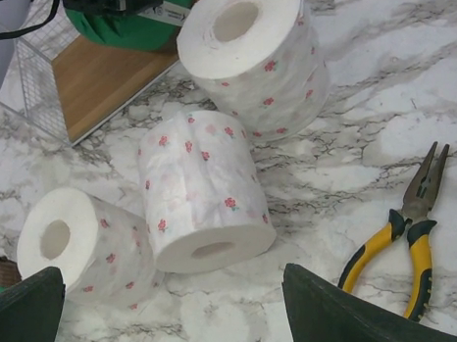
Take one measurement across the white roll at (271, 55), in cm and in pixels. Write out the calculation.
Real span ≈ 11.0 cm
Edge pixels: (194, 78), (317, 42)
Span in pixels = √((317 - 194)² + (78 - 42)²) = 128 px
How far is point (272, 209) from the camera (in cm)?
38.2
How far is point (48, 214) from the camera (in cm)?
37.8
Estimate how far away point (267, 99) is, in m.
0.338
